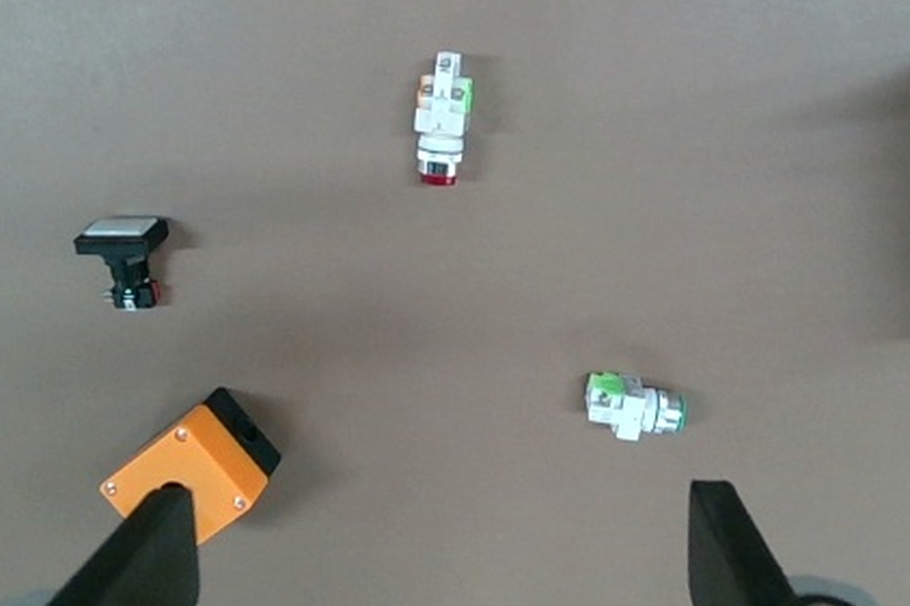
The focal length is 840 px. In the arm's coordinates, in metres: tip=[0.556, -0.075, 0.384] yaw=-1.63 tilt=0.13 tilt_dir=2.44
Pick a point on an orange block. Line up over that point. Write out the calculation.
Orange block: pixel (192, 462)
Going straight down, the gripper lands at: (530, 168)
Gap right in the picture ≈ -0.216 m
Gap up in the picture ≈ -0.175 m
Picture right, in the arm's axes = (cos(yaw), sin(yaw)) = (cos(-1.63), sin(-1.63)) = (-0.059, -0.998)
Picture up, in the arm's axes = (-sin(yaw), cos(yaw)) = (0.998, -0.059)
Move = gap right * picture right + gap up * picture up = -0.216 * (-0.059, -0.998) + (-0.175) * (0.998, -0.059) = (-0.162, 0.226) m
Target = tip + move = (0.556, -0.075) + (-0.162, 0.226) = (0.394, 0.151) m
Distance to move = sqrt((-0.162)^2 + 0.226^2) = 0.278 m
Lined up to begin with (within 0.02 m)? 0.278 >= 0.02, so no
